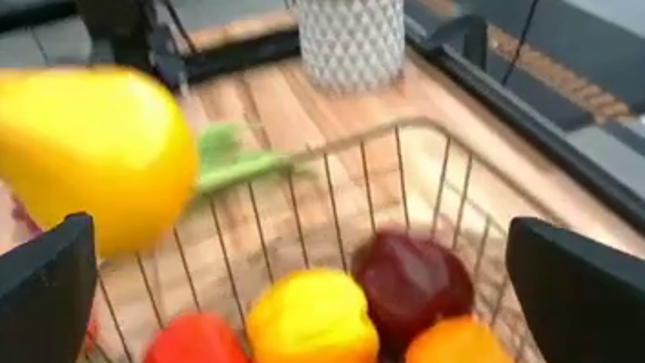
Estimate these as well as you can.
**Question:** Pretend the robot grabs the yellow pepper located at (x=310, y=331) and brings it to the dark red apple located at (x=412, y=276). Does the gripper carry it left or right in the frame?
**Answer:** right

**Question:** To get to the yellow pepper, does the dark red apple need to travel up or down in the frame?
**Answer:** down

